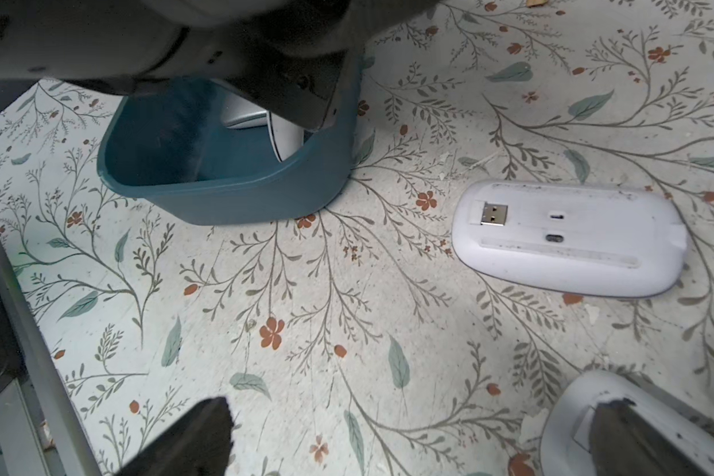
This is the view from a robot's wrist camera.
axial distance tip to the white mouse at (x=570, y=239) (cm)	10.0
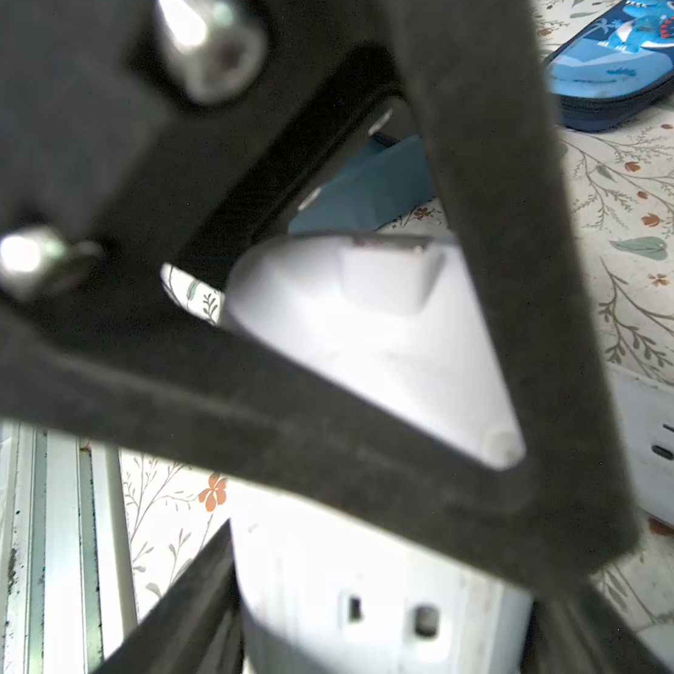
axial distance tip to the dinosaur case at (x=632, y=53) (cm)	32.2
